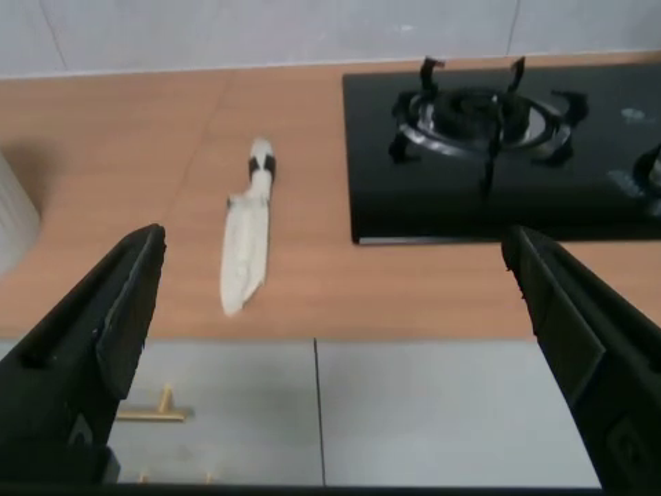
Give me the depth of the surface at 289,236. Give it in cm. 45.5 cm.
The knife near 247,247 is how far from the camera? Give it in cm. 42.8 cm.
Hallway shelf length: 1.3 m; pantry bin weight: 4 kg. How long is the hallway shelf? 1.3 m
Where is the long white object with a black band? It is lying on the countertop to the left of the black stove.
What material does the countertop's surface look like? Wood
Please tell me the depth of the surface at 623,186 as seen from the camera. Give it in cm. 50.2 cm.
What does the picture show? A gripper's two dark fingers frame a kitchen counter with a black gas stove, a long white object and pale cabinet fronts below.
